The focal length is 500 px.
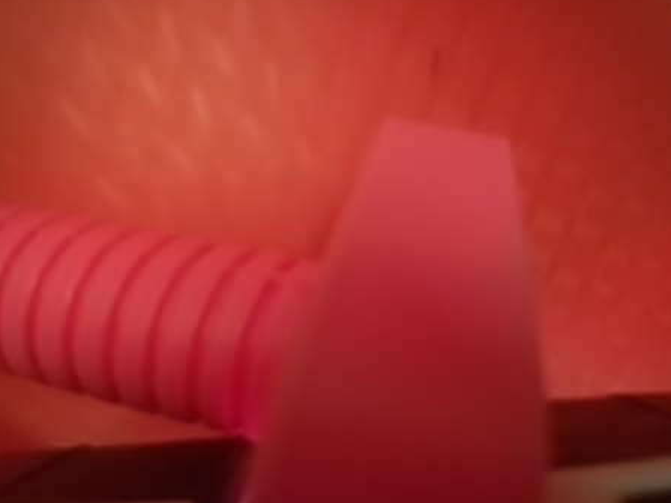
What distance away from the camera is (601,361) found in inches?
3.76

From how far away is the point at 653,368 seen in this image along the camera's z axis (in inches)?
3.71

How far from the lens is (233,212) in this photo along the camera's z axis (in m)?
0.092

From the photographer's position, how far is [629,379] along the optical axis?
0.095 m

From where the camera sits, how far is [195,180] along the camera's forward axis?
92mm

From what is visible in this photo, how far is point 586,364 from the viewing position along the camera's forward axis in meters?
0.096

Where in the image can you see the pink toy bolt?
(401, 428)
